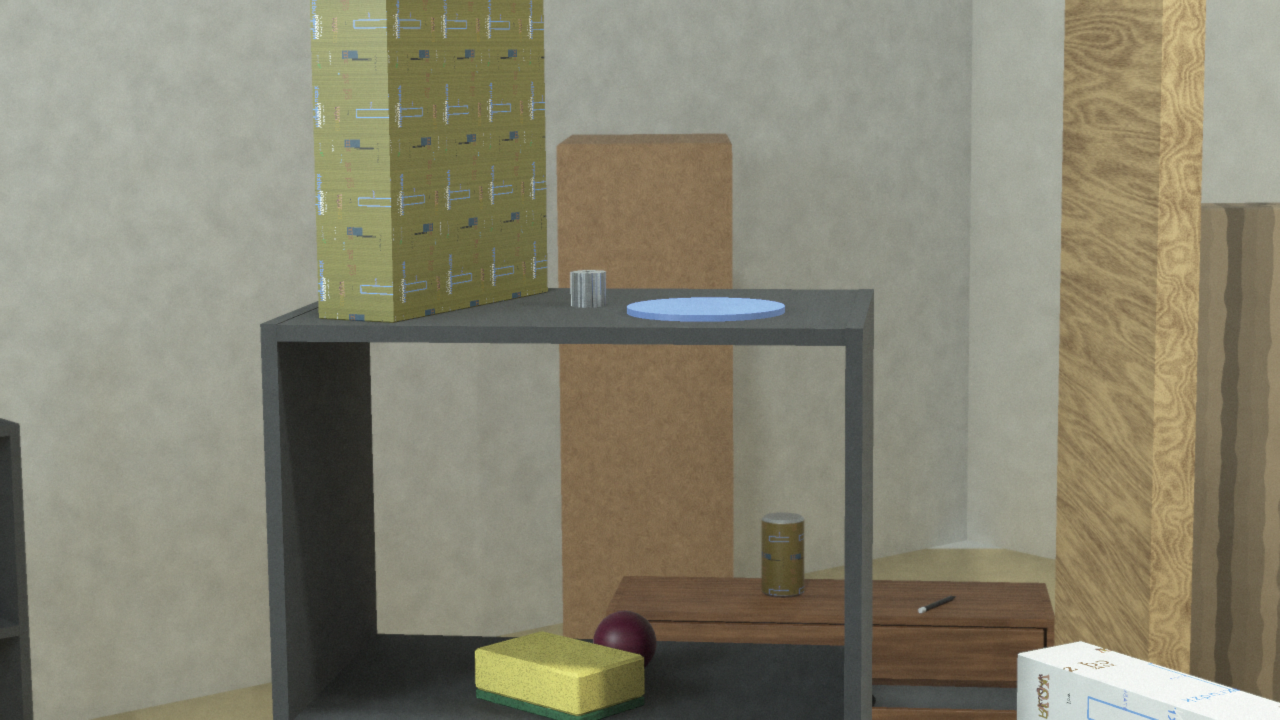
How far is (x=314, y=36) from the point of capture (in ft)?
4.506

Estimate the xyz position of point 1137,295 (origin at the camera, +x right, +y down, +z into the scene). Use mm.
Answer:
(528, -68, 2375)

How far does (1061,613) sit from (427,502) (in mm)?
2307

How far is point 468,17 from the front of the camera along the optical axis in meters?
1.431

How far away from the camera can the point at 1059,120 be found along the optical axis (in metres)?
5.673

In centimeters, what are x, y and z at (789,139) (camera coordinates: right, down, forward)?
(36.8, -54.3, 551.1)

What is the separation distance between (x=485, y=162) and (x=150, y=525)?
323.1 centimetres

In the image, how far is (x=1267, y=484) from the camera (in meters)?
3.862

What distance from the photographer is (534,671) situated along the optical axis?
1416 mm

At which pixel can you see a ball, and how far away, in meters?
(627, 634), 1.490 meters

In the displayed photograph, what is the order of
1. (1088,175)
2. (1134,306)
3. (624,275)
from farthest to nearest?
1. (624,275)
2. (1088,175)
3. (1134,306)

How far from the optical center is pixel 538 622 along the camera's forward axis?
5.175 metres

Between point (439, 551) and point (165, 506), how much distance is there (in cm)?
68.8

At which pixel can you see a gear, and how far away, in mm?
(588, 288), 1446 mm

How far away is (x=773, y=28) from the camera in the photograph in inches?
214.26

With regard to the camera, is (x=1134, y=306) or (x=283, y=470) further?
(x=1134, y=306)

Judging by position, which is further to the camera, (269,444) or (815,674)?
(815,674)

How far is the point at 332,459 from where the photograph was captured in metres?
1.500

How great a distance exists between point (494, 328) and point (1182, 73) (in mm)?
1128
